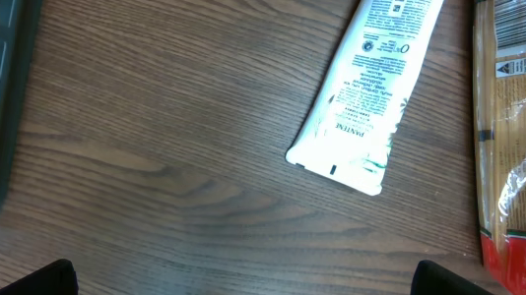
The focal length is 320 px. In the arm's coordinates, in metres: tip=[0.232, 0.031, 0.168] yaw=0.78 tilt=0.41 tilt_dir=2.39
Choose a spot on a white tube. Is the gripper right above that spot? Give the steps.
White tube: pixel (341, 148)
Spot straight below the gripper: (241, 195)
Offset right in the image ≈ 0.075 m
Offset up in the image ≈ 0.039 m
Image right, in the arm's axes = (cos(yaw), sin(yaw)) = (cos(0.78), sin(0.78)) = (0.711, 0.703)
Image up, in the arm's axes = (-sin(yaw), cos(yaw)) = (-0.703, 0.711)
Move = offset right × image right + offset up × image up = 0.075 × (0.711, 0.703) + 0.039 × (-0.703, 0.711) = (0.026, 0.080) m
New position = tip + move = (0.232, 0.031) + (0.026, 0.080) = (0.258, 0.111) m
Distance to move = √(0.026² + 0.080²) = 0.084 m
Lined up (within 0.02 m)? 0.084 ≥ 0.02, so no
